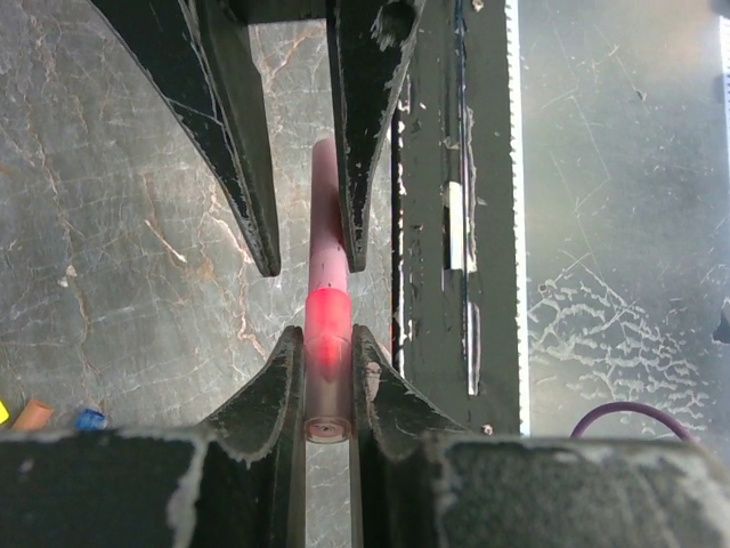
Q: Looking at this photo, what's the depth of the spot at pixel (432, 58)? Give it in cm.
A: 39.7 centimetres
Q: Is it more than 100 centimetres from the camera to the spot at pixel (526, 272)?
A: no
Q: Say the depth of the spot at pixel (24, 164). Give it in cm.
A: 25.4 centimetres
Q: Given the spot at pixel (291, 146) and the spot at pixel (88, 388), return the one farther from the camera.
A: the spot at pixel (291, 146)
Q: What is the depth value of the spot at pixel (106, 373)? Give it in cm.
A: 26.6 centimetres
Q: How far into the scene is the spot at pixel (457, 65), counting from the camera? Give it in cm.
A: 40.9 centimetres
